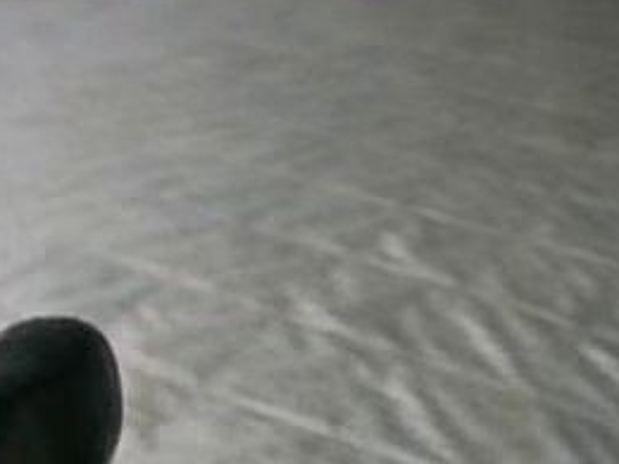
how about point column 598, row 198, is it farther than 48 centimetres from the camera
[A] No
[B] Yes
[B] Yes

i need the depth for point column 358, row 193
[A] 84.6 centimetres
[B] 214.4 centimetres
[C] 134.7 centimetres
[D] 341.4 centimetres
[A] 84.6 centimetres

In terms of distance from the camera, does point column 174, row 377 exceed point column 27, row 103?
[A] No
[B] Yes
[A] No

